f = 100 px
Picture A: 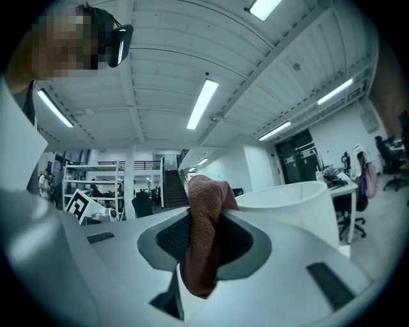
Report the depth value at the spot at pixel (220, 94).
Approx. 177 cm.
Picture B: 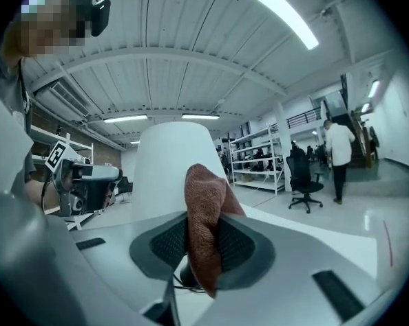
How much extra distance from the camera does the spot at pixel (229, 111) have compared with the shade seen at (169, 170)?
Approx. 341 cm.
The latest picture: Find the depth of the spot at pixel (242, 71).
Approx. 154 cm.
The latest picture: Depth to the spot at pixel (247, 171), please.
Approx. 348 cm.
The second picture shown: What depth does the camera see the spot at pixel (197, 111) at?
Approx. 336 cm.
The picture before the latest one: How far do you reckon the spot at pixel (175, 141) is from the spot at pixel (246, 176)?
Approx. 279 cm.
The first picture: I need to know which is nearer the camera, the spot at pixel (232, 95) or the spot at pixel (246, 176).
The spot at pixel (232, 95).
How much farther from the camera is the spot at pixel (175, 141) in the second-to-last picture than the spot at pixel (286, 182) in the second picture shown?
91 cm.
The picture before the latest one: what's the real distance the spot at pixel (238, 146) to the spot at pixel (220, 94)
Approx. 214 cm.
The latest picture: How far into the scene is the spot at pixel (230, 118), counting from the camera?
Approx. 378 cm.
